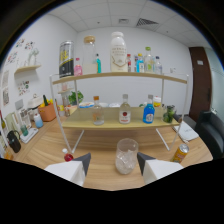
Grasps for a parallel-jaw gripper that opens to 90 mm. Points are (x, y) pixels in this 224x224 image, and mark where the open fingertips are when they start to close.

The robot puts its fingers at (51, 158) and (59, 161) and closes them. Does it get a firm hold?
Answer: No

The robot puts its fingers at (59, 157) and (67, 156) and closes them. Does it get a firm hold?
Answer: No

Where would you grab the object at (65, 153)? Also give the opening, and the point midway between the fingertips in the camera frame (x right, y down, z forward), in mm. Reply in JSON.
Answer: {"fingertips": [[61, 154], [73, 156]], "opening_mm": 56, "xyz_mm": [-165, 160, 266]}

